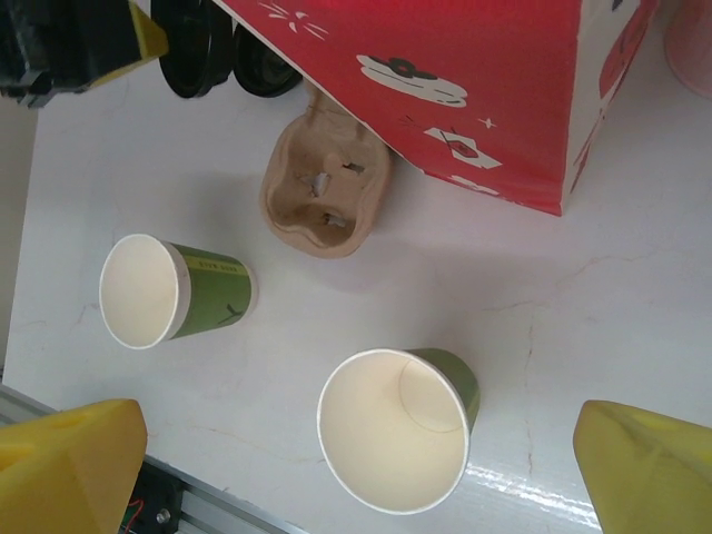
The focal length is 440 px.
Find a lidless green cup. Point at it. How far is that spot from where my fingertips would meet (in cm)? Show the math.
Where the fingertips would meet: pixel (360, 423), depth ≈ 9.4 cm
Lidless green cup: pixel (164, 292), depth ≈ 39.2 cm
Forward = object depth - fingertip depth = 39.2 - 9.4 = 29.8 cm
Right of the fingertips ≈ -17.2 cm
Down from the fingertips ≈ -1.1 cm
Total distance = sqrt(forward^2 + right^2 + down^2) = sqrt(29.8^2 + (-17.2)^2 + (-1.1)^2) = 34.4 cm
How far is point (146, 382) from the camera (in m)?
0.47
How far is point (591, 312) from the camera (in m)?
0.29
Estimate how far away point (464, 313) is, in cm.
32.9
